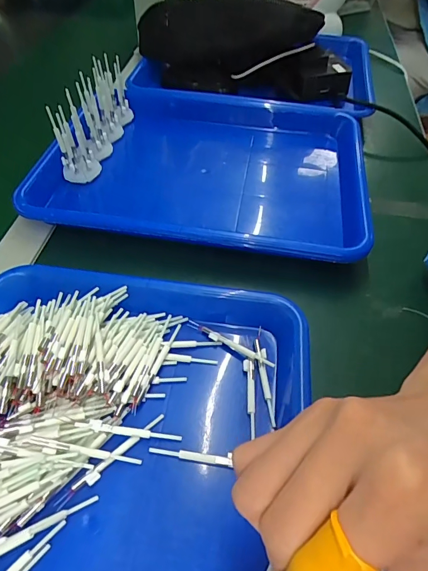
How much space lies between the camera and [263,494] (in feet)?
0.529

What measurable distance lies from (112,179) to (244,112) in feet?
0.627

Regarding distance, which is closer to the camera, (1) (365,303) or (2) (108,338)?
(2) (108,338)

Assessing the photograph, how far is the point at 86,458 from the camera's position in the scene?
0.243 m

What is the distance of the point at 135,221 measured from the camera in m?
0.353

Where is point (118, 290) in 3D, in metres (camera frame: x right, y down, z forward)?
(-0.075, 0.004, 0.313)

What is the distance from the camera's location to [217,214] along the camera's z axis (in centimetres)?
41.2

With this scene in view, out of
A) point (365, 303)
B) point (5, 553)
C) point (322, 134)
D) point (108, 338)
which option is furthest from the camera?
point (322, 134)

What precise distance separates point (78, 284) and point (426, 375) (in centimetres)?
25.3

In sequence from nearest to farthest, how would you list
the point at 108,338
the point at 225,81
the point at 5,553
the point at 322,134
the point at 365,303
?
1. the point at 5,553
2. the point at 108,338
3. the point at 365,303
4. the point at 322,134
5. the point at 225,81

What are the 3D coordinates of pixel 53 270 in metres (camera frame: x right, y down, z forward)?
(-0.130, -0.012, 0.321)

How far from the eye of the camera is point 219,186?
42.5 cm

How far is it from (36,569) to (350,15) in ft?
3.273

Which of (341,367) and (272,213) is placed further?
(272,213)

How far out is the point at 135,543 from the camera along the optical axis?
226mm

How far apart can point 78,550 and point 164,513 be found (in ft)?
0.164

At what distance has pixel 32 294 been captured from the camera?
31.9 centimetres

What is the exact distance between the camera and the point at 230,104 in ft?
1.641

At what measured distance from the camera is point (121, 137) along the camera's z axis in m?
0.471

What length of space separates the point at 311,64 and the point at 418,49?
0.779 metres

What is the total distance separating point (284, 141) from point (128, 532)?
1.462ft

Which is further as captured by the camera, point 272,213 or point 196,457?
point 272,213

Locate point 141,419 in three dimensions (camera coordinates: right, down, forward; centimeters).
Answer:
(-4.9, 9.0, 26.6)
